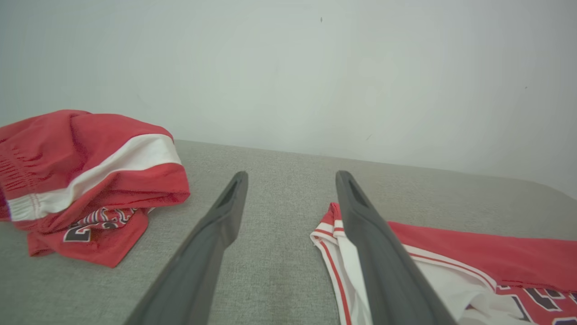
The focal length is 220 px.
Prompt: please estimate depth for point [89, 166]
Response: Approx. 0.186 m

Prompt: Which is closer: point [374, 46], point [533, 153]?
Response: Point [374, 46]

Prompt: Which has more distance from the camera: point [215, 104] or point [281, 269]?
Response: Point [215, 104]

